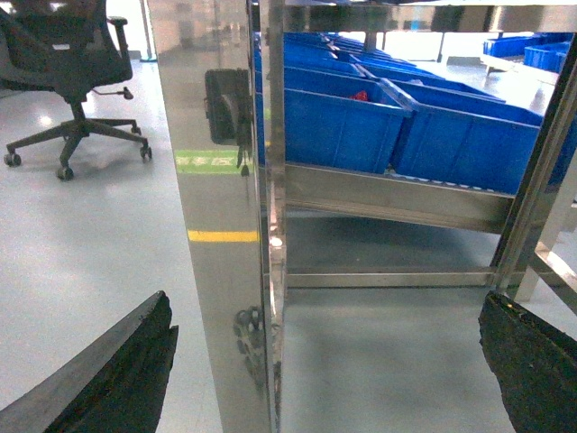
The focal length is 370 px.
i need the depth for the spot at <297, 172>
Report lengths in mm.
About 832 millimetres
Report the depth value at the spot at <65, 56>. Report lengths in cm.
About 141.2 centimetres
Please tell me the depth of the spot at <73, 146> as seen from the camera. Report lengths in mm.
About 1635 millimetres
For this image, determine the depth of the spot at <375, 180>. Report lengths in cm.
About 84.2 centimetres
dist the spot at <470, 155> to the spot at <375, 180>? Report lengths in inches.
About 9.9 inches
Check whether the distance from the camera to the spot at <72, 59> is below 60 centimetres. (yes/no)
No
